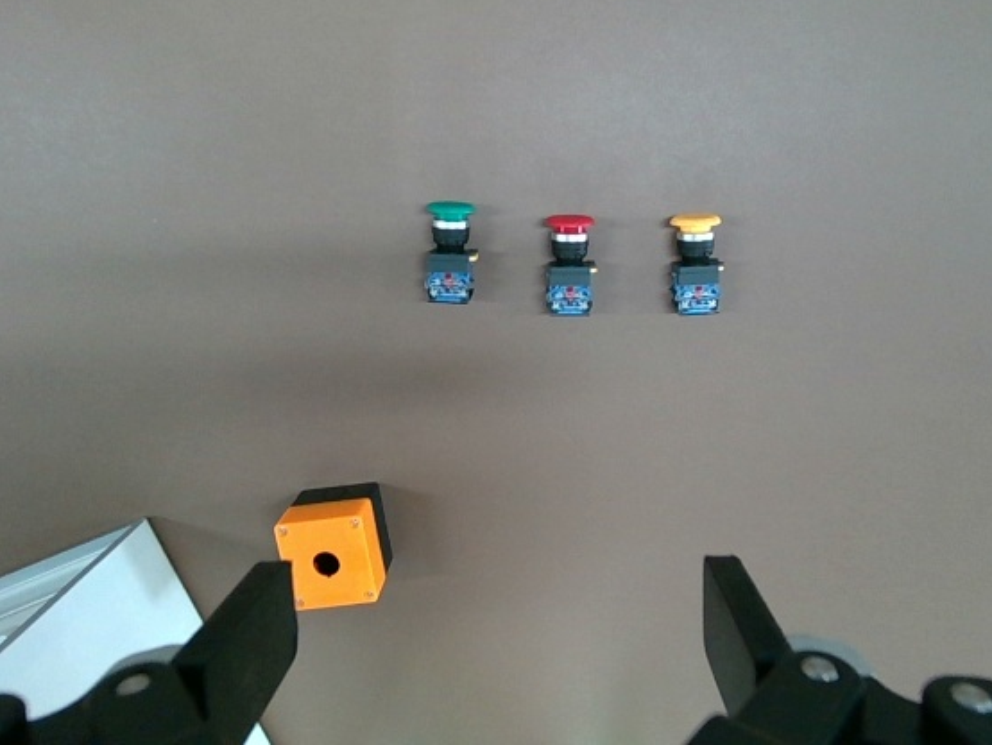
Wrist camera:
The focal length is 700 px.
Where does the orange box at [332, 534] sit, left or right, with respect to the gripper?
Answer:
left
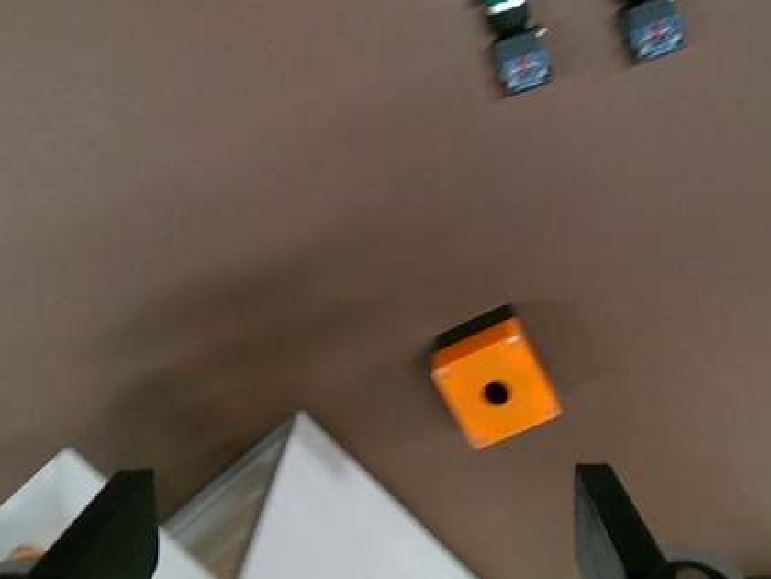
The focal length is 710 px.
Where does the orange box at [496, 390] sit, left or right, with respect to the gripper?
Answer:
right
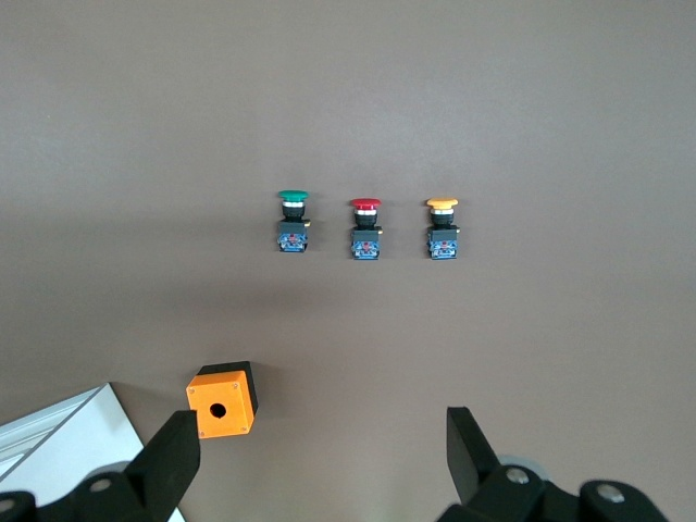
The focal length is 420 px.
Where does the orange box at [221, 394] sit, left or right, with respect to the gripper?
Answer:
left
